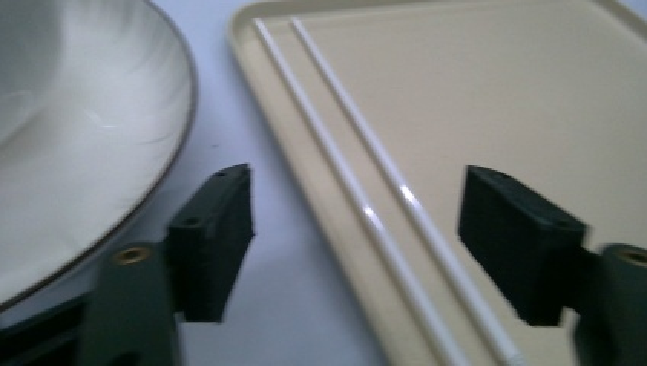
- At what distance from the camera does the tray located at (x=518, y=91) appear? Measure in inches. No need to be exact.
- 9 in from the camera.
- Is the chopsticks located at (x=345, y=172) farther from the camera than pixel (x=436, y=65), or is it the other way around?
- Pixel (x=436, y=65), I'd say.
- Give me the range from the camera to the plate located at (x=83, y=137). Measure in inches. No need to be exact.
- 6 in, roughly.
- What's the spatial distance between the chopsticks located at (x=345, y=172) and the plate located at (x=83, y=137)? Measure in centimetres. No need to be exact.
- That's roughly 12 cm.
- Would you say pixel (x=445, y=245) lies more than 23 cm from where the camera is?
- no
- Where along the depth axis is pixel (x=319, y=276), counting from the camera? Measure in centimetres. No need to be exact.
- Roughly 14 cm from the viewpoint.
